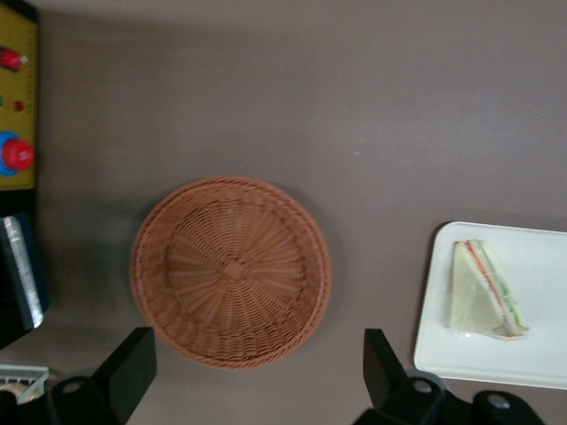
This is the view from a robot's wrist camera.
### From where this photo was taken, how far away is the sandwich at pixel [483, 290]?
It's about 0.527 m away.

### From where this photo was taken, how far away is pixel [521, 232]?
It's about 0.547 m away.

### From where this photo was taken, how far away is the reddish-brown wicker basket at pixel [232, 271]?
It's about 0.550 m away.

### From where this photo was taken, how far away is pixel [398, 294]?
It's about 0.569 m away.

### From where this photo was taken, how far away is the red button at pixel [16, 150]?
It's about 0.465 m away.

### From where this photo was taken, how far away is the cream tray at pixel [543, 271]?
It's about 0.556 m away.

